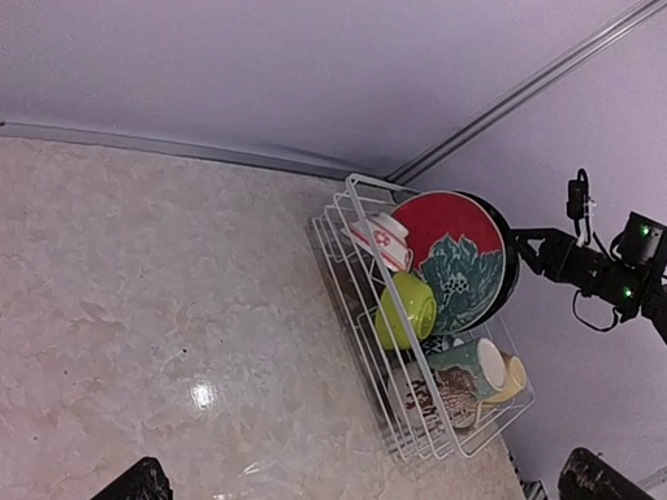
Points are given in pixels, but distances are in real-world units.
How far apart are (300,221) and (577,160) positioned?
54.0 centimetres

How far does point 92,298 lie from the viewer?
39.6 centimetres

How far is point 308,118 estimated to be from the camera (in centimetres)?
68.4

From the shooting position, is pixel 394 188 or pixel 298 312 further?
pixel 394 188

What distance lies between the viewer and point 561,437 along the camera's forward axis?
2.593ft

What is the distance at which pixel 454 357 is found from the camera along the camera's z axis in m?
0.541

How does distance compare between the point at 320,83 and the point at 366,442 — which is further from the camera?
the point at 320,83

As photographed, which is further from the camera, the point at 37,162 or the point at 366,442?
the point at 366,442

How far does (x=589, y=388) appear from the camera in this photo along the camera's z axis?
0.760 metres

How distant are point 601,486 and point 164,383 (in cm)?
40.8

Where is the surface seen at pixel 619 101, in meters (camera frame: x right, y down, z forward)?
(0.538, -0.285, 0.723)

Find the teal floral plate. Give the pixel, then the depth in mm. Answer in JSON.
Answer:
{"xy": [467, 279], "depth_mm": 648}

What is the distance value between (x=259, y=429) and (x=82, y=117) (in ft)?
1.346

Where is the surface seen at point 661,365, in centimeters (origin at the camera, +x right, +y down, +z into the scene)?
(59.7, 21.2, 67.3)

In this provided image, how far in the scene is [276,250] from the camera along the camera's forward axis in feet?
2.032

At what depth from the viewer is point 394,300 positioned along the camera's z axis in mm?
559

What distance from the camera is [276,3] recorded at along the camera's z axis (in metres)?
0.447

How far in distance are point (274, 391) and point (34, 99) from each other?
42.6cm
